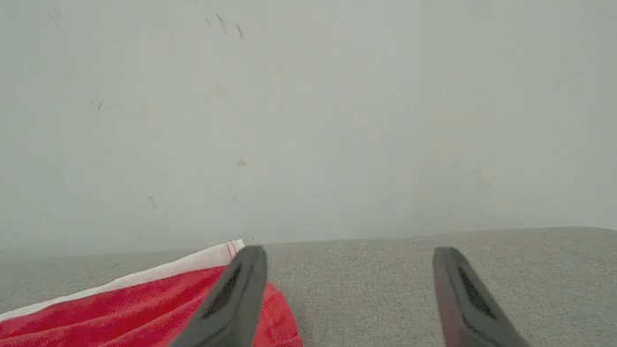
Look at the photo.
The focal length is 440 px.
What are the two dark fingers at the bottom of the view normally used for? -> They are used to grip and hold objects.
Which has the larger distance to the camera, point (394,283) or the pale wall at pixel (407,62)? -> the pale wall at pixel (407,62)
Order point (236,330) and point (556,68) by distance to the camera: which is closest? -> point (236,330)
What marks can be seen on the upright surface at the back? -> A few small dark scuffs
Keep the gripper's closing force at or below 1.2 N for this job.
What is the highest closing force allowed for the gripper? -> The highest closing force allowed is 1.2 N.
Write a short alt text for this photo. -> Gripper over a grey surface with red and white fabric
